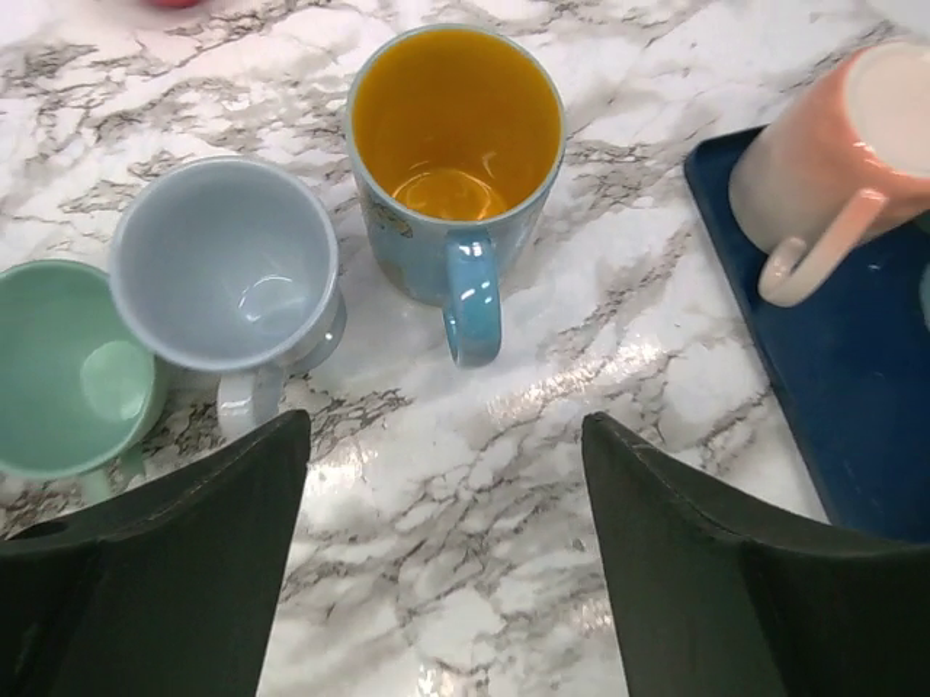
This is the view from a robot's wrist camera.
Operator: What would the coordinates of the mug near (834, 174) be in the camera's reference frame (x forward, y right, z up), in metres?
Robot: (0.268, 0.174, 0.086)
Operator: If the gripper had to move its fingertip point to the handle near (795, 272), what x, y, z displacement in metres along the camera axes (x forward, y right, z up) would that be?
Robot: (0.142, 0.175, 0.062)
